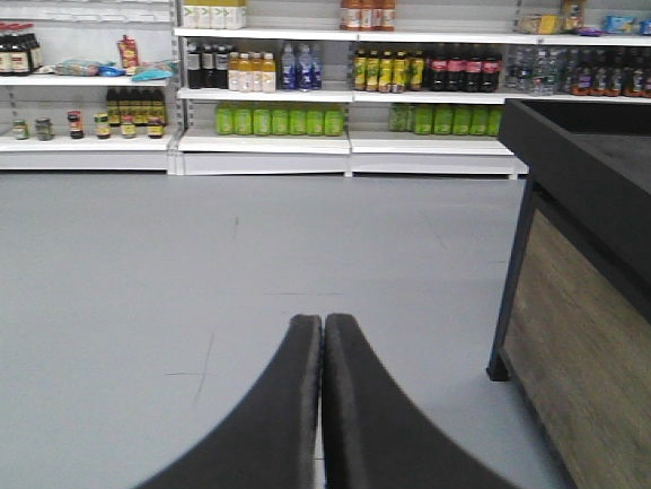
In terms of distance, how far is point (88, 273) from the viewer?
1.994m

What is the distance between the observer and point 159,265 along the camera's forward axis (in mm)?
2061

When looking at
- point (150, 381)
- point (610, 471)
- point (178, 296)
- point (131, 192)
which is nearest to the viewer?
point (610, 471)

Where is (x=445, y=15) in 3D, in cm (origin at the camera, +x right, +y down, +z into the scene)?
(65.8, -126.7, 303.7)

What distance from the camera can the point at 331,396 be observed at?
96 mm

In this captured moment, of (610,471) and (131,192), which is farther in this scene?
(131,192)

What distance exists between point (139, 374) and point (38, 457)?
315 mm

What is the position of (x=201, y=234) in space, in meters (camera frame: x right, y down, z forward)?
(-0.518, -0.043, 2.314)

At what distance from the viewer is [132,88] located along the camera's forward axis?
3048mm

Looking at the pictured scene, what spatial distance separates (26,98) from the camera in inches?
122.25

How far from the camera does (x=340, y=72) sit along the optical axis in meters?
3.167

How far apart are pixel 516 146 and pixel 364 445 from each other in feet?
4.076

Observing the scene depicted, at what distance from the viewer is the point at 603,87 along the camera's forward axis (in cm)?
297.0

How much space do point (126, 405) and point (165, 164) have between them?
1737 millimetres

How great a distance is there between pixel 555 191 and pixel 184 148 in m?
2.213

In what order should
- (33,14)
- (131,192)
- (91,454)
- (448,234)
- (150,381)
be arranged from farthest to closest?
1. (33,14)
2. (131,192)
3. (448,234)
4. (150,381)
5. (91,454)

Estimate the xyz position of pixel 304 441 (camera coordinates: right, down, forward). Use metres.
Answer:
(-0.003, 0.025, 0.073)

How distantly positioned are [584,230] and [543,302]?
233 millimetres

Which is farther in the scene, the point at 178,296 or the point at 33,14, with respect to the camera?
the point at 33,14

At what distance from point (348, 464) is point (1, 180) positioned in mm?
3195

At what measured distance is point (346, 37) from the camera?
2781mm

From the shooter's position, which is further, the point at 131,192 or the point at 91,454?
the point at 131,192

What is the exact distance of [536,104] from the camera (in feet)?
4.081
